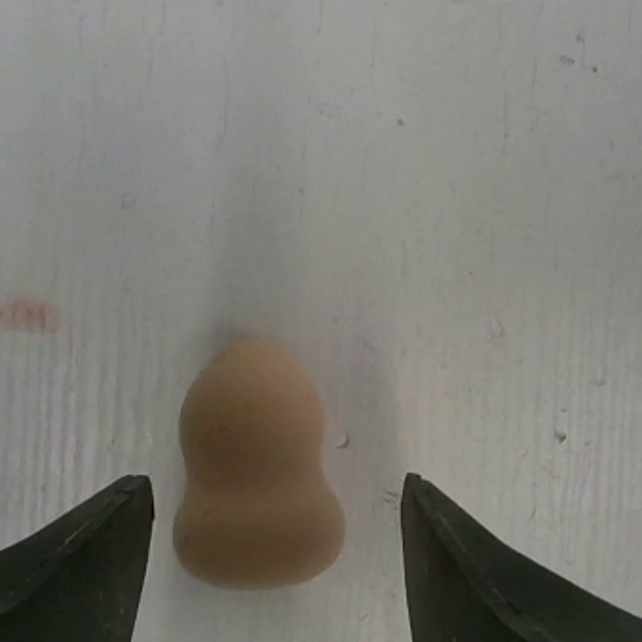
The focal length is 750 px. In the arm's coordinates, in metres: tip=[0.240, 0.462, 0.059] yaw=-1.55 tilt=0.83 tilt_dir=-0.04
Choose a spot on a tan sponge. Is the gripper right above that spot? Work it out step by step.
Tan sponge: at (257, 468)
Where the gripper would land: (274, 485)
Error right in the image ≈ -0.003 m
Error up in the image ≈ 0.004 m
Image right, in the arm's axes = (cos(yaw), sin(yaw)) = (cos(-1.55), sin(-1.55)) = (0.021, -1.000)
Image up, in the arm's axes = (-sin(yaw), cos(yaw)) = (1.000, 0.021)
Move = error right × image right + error up × image up = -0.003 × (0.021, -1.000) + 0.004 × (1.000, 0.021) = (0.004, 0.003) m
Goal = tip + move = (0.240, 0.462) + (0.004, 0.003) = (0.244, 0.465) m
Distance to move = √(0.004² + 0.003²) = 0.005 m
Lined up (within 0.02 m)? 0.005 < 0.02, so yes
